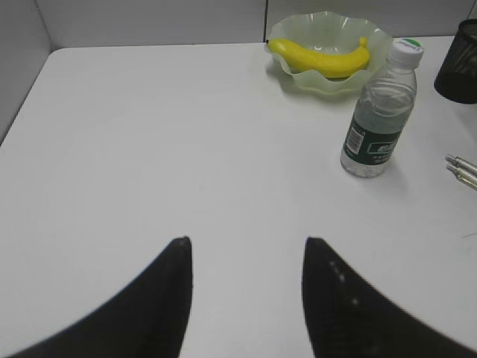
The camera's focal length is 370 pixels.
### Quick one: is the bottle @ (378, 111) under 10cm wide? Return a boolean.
true

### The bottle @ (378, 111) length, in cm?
17.0cm

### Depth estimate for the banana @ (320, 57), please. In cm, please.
59.6cm

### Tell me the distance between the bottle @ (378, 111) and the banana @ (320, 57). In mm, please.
230mm

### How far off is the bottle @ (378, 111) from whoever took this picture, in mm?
399mm

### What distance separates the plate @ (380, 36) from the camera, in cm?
63.2cm

